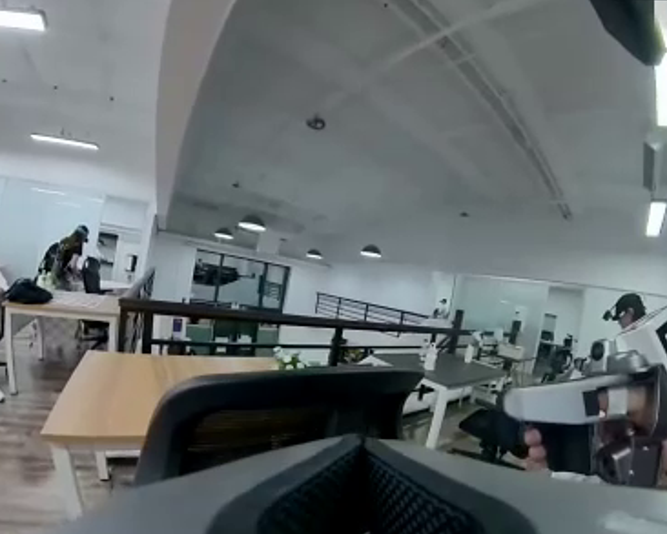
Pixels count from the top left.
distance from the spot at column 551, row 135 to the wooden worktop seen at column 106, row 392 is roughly 4.31 metres
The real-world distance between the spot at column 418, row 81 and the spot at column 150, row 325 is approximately 3.17 metres.
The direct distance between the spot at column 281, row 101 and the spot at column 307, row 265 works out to 3.82 metres.
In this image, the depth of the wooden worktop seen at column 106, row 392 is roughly 0.81 metres.
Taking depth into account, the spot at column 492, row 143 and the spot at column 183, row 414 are 4.16 metres apart.
